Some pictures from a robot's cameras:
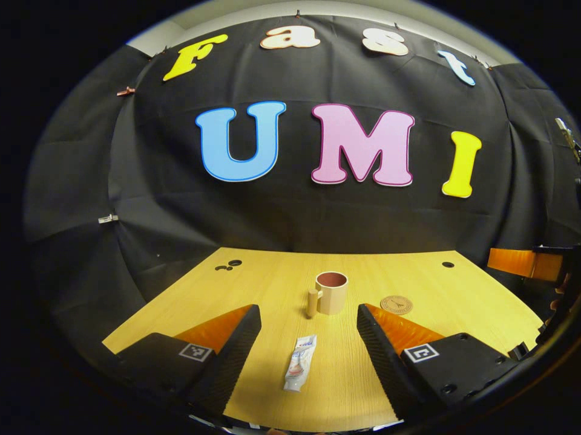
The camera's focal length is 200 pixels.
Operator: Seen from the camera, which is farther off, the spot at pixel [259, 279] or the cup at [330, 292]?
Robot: the spot at pixel [259, 279]
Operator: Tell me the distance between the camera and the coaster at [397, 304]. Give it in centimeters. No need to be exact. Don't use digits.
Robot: forty centimetres
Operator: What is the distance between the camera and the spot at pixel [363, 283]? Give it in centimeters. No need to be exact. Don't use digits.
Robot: fifty-two centimetres
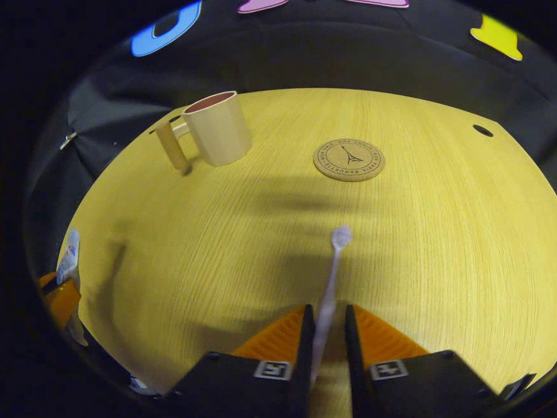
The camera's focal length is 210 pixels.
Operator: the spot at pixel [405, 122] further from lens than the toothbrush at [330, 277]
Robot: yes
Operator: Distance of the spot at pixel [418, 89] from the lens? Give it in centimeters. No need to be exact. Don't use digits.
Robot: thirty-four centimetres
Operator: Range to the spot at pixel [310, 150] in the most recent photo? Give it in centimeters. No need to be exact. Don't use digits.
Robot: twenty-seven centimetres
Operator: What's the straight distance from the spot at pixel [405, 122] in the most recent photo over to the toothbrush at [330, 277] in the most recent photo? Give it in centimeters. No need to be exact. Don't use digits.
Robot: thirty-five centimetres
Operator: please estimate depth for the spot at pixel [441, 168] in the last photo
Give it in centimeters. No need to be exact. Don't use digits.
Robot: twenty-one centimetres
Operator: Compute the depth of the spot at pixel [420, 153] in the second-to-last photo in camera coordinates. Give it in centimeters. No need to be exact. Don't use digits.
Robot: fifty-two centimetres
